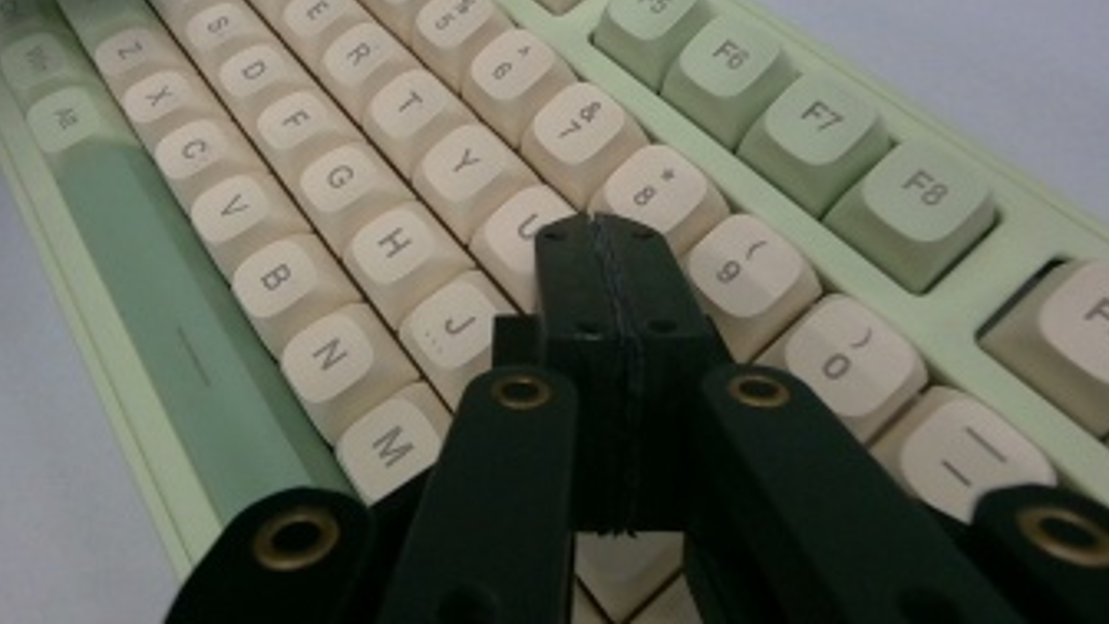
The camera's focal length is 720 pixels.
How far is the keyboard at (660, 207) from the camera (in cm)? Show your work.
Physical span ≈ 20.0 cm
Edge pixels: (18, 195), (1084, 216)
Span in pixels = sqrt((1084 - 18)^2 + (216 - 195)^2) = 1066 px
Distance from the camera = focal length * physical span / span in pixels = 720 * 20.0 / 1066 = 13.5 cm
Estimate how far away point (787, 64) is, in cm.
12.0
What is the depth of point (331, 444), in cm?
11.1
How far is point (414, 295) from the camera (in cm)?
11.9
